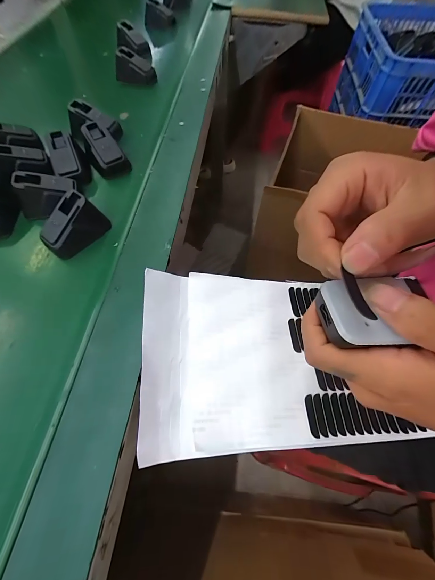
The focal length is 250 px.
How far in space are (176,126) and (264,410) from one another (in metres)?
0.41

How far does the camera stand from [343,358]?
146mm

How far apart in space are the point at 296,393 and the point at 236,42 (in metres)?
0.83

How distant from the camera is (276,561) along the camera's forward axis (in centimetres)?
43.3

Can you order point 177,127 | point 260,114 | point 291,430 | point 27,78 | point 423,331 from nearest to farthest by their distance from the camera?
1. point 423,331
2. point 291,430
3. point 177,127
4. point 27,78
5. point 260,114

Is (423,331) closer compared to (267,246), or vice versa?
(423,331)

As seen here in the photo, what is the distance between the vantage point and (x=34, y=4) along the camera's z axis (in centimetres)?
70.0

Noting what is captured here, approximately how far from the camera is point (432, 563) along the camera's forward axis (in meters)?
0.46

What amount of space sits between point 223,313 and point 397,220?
0.17m

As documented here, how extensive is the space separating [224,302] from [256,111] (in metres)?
1.29

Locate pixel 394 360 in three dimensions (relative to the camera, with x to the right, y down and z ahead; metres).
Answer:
(0.094, 0.038, 0.136)

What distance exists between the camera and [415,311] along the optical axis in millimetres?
133

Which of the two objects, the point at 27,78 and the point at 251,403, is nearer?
the point at 251,403

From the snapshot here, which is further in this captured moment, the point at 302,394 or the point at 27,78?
the point at 27,78

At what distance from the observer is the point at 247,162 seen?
4.998 ft

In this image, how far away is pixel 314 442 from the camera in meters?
0.23

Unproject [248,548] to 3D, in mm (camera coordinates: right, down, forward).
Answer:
(57, 473, 450)

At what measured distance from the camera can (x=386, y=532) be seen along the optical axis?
527 millimetres

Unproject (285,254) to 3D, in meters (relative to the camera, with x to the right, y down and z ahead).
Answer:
(0.188, -0.096, 0.712)

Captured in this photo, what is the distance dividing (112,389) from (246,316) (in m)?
0.15

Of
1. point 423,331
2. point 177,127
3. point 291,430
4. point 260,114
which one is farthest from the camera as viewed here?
point 260,114

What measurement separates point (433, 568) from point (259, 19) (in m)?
1.24

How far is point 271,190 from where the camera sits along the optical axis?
1.850 ft
